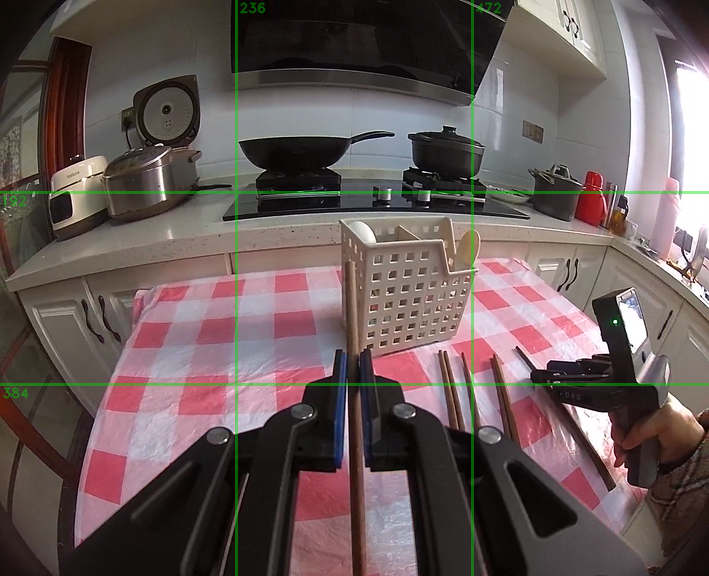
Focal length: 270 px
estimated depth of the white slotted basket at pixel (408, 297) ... 289 millimetres
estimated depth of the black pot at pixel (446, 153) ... 676 millimetres
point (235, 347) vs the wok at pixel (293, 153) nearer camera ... Point (235, 347)
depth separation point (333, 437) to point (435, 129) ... 908 millimetres
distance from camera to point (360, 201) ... 618 millimetres
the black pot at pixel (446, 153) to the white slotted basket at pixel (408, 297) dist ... 592 millimetres
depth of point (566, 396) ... 198 millimetres
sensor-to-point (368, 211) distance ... 563 millimetres
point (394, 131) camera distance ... 952 millimetres
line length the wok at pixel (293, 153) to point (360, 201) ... 202 millimetres
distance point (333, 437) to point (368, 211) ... 539 millimetres
